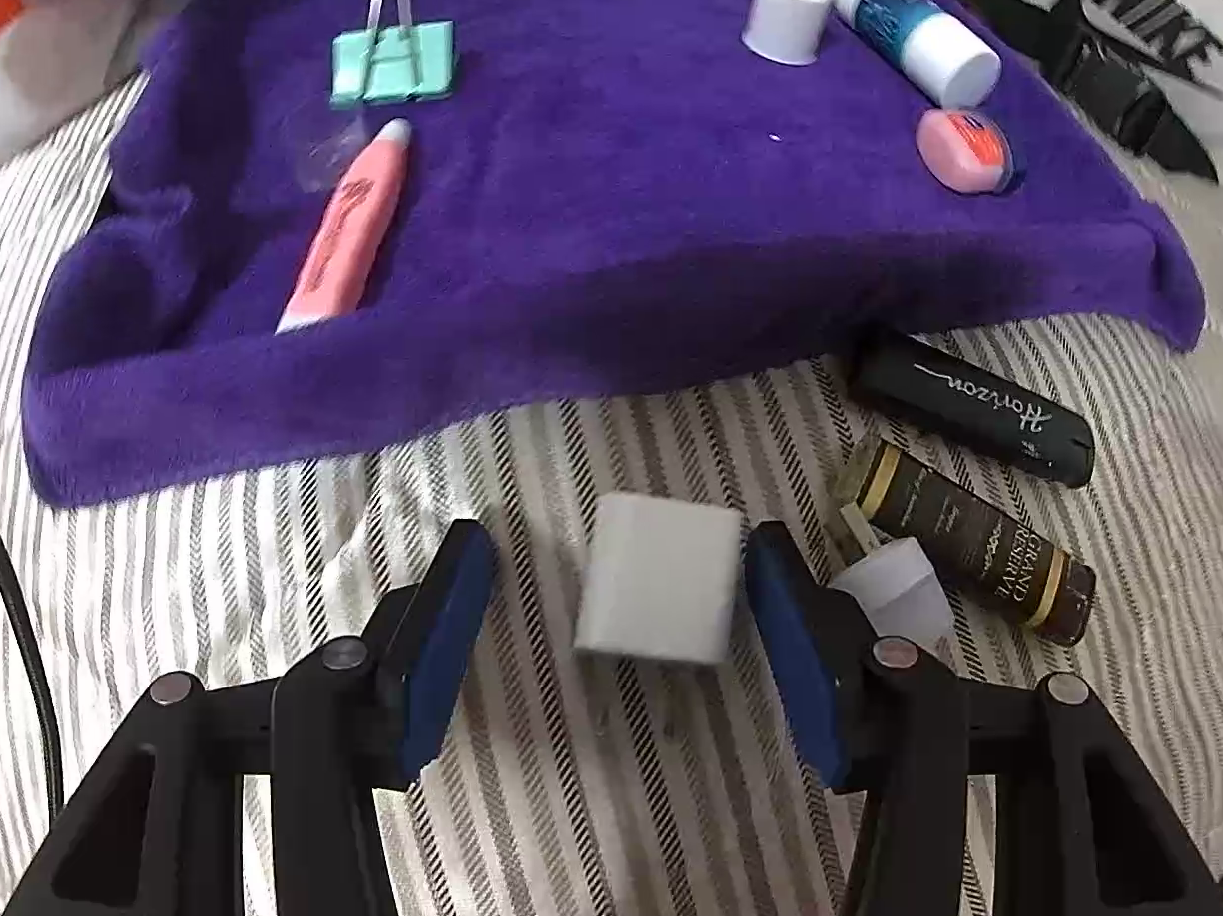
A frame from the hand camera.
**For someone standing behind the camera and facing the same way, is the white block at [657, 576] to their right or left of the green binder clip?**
right

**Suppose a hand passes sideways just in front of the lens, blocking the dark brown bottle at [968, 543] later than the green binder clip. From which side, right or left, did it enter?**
left

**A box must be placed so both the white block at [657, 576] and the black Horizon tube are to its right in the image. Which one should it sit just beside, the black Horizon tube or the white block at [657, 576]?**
the white block

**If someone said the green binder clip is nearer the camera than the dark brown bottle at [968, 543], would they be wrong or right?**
wrong

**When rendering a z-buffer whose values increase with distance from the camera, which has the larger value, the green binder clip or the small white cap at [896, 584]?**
the green binder clip

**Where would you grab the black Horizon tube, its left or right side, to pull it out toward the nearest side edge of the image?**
right

